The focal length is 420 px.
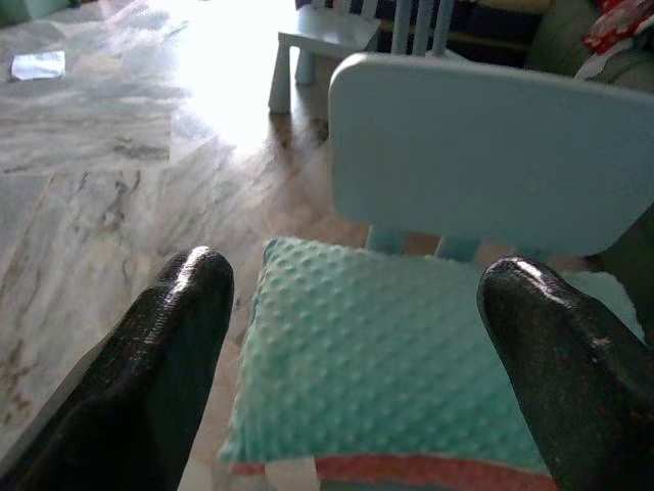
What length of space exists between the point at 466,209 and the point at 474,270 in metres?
0.07

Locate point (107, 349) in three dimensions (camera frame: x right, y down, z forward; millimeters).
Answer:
(-34, 16, 64)

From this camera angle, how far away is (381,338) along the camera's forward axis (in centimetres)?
40.1

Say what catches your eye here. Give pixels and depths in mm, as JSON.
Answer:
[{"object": "pillow", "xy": [393, 374], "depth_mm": 382}]

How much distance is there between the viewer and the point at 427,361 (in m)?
0.39

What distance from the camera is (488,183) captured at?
0.46 meters

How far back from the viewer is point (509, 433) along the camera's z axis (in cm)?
37.0

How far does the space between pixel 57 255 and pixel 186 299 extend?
3.710ft

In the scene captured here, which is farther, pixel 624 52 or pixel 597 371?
pixel 624 52

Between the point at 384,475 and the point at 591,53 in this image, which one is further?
the point at 591,53

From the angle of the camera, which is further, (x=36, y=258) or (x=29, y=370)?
(x=36, y=258)

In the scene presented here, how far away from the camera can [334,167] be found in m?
0.46

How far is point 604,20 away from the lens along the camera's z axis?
1147 millimetres

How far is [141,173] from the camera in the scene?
4.062ft

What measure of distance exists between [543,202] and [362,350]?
26.5cm

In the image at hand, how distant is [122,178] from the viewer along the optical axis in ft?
3.98

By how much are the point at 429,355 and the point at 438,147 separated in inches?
8.28

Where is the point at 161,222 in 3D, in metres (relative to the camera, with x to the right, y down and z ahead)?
(-0.453, -0.065, 1.114)
